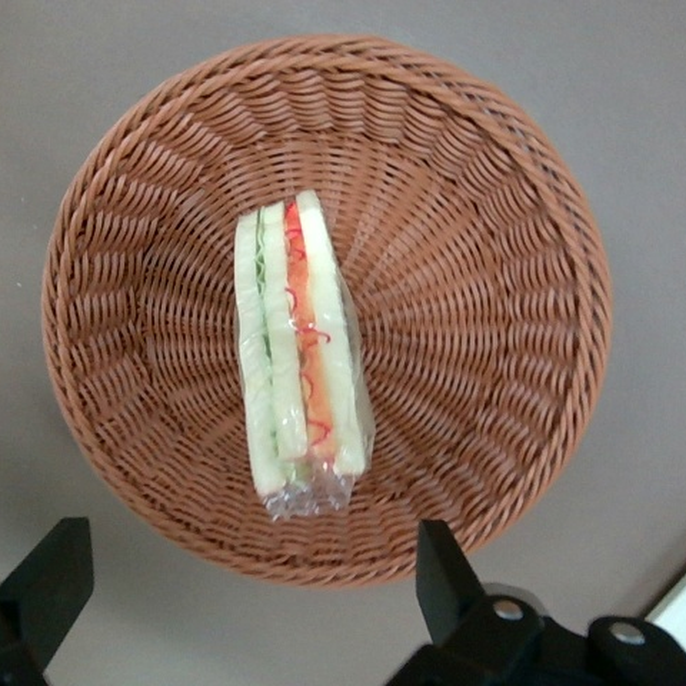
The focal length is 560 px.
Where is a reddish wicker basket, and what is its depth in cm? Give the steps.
Pixel: (469, 249)
Edge pixels: (43, 310), (609, 310)
Apparent span = 609 - 43 = 566 px
True span ≈ 28.7 cm
Depth = focal length · true span / apparent span = 560 · 28.7 / 566 = 28.4 cm
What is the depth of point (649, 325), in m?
0.323
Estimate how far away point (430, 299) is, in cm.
31.3
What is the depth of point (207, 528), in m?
0.331
